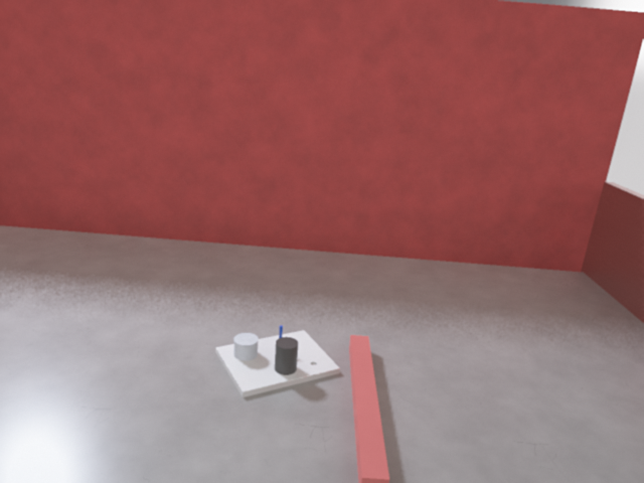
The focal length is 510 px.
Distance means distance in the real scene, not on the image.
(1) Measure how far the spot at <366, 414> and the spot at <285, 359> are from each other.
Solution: ~5.4 inches.
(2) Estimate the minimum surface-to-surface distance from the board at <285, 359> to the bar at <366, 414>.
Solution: ~0.6 inches.
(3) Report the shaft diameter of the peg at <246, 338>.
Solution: ~1.3 inches.
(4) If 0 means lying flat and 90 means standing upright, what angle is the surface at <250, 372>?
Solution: ~0°.
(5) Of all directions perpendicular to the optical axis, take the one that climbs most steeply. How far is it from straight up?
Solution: ~19°.
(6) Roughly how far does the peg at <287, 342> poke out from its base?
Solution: ~1.6 inches.
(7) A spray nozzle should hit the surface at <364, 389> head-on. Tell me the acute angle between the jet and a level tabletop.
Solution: ~90°.
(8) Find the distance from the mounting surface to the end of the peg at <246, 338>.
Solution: ~1.0 inches.
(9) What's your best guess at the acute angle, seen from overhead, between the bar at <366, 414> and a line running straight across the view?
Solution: ~89°.
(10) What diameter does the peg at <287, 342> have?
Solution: ~1.2 inches.
